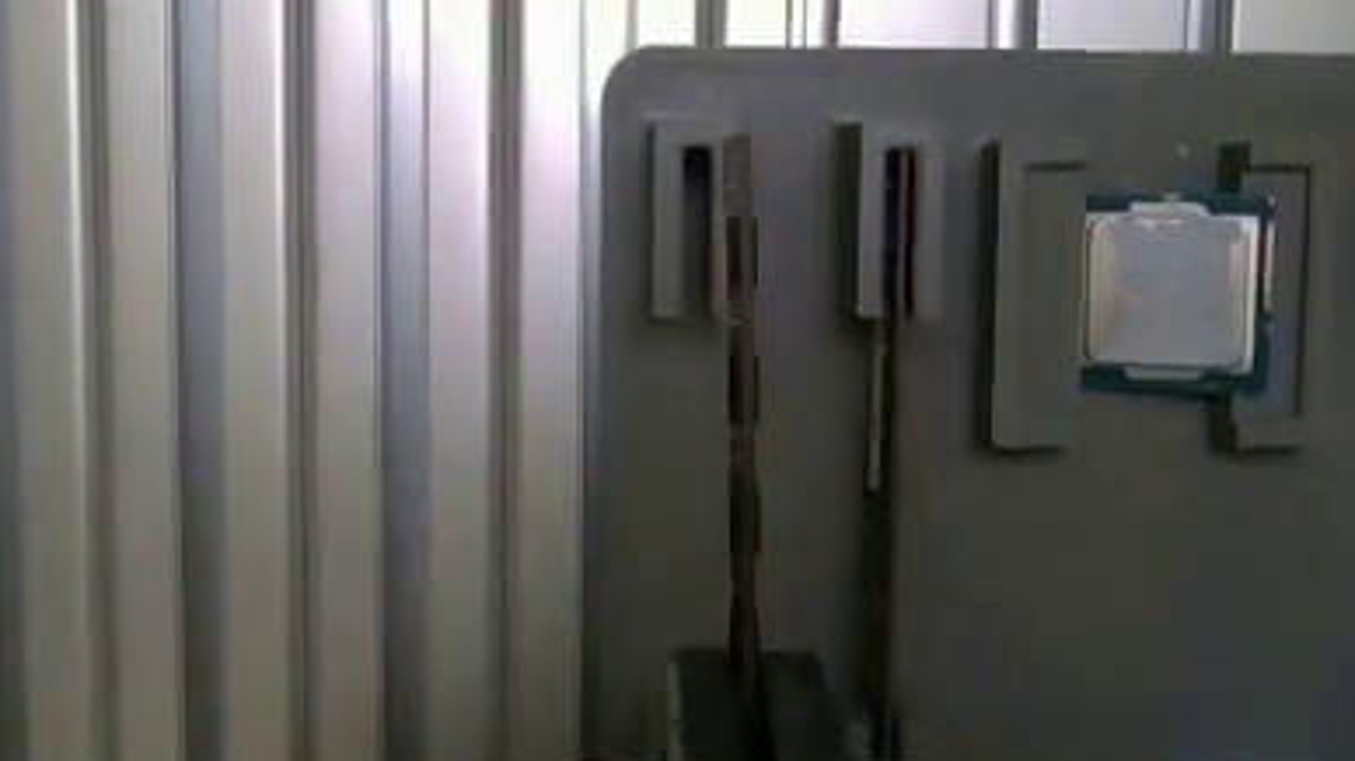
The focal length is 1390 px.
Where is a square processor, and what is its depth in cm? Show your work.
Position in the image: (1171, 263)
Edges: (1176, 197), (1176, 392)
Apparent size = 392 - 197 = 195 px
Physical size ≈ 3.7 cm
Depth = focal length × physical size / apparent size = 1390 × 3.7 / 195 = 26.4 cm
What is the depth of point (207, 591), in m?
0.272
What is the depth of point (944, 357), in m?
0.264
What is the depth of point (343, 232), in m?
0.267
